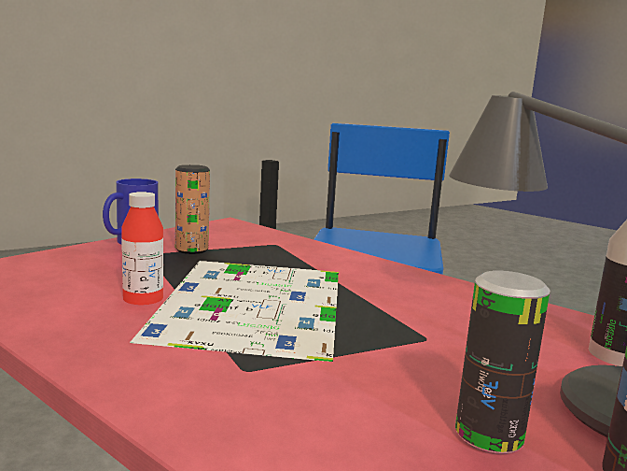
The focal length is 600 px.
- How far away from the viewer does the surface at (105, 396) sit?
Options: 505 mm | 57 mm | 118 mm | 244 mm
- 505 mm
- How far away from the viewer does the surface at (131, 204) sit?
Options: 1365 mm | 353 mm | 694 mm
- 694 mm
- How far away from the viewer does the can near (192, 208) sit?
Options: 477 mm | 906 mm | 251 mm
- 906 mm
- How far away from the viewer does the surface at (205, 199) sit?
Options: 916 mm | 449 mm | 1867 mm
- 916 mm
- How far away from the viewer does the surface at (135, 224) sit?
Options: 1246 mm | 2249 mm | 690 mm
- 690 mm
- How far away from the viewer does the surface at (311, 355) sit?
Options: 343 mm | 609 mm
- 609 mm
- Tell me the distance from the viewpoint to the surface at (223, 233).
Options: 2311 mm | 5006 mm | 1067 mm
- 1067 mm
